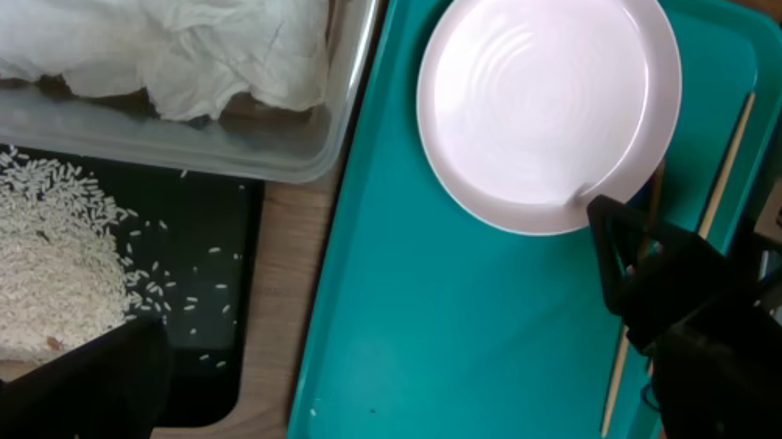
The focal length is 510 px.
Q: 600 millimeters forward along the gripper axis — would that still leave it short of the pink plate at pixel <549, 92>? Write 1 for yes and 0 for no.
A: 0
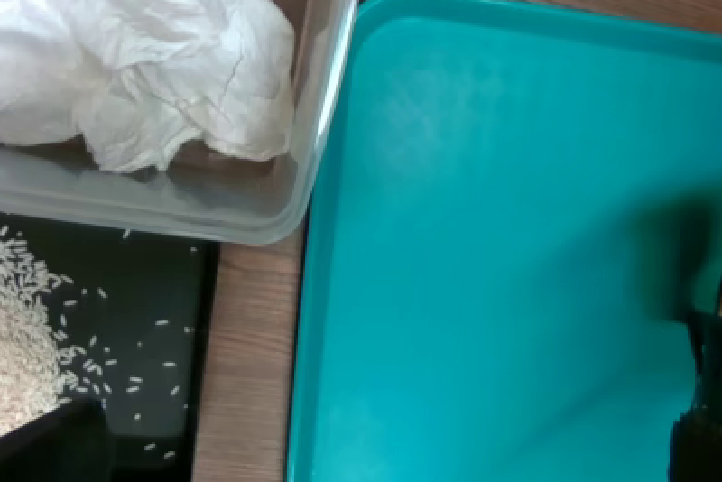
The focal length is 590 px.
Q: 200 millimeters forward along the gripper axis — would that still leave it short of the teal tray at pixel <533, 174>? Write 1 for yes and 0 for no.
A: 1
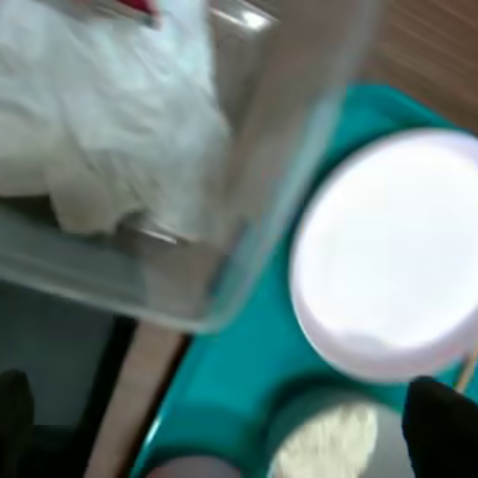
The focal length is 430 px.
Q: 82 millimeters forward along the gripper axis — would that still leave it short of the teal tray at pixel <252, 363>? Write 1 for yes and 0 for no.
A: 1
